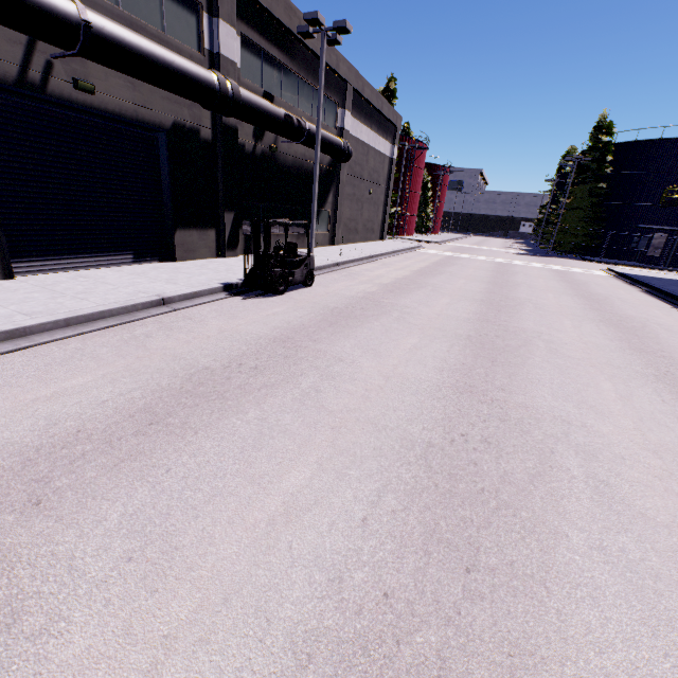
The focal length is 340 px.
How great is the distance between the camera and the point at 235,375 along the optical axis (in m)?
5.54

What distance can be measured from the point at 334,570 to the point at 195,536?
119cm

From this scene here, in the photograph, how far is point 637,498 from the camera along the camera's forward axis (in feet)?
12.2

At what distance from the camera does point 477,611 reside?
248 cm

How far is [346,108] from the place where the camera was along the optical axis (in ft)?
71.5

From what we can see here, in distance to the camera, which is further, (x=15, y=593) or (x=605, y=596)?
(x=605, y=596)

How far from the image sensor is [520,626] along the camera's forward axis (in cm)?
242

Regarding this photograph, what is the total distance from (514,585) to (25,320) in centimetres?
827

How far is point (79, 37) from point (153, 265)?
20.2ft

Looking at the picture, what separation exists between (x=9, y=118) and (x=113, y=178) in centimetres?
263

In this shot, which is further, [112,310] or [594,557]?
[112,310]

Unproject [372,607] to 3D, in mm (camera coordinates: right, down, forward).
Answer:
(241, 1940, 2449)

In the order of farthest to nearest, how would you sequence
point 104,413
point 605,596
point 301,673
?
point 104,413, point 605,596, point 301,673

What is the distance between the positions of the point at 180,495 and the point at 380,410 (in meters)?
2.75

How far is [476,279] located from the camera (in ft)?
57.5

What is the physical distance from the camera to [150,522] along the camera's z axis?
293cm

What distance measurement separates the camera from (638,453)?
4.48 metres

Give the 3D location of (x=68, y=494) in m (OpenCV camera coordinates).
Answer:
(-2.50, 1.43, 3.13)

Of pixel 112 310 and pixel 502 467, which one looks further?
pixel 112 310

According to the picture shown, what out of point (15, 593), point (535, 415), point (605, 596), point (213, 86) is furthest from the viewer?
point (213, 86)

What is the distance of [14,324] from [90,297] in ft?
6.96

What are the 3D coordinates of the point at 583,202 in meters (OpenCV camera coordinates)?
(26.92, -15.01, 37.38)

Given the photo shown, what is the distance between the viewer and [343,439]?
423 cm
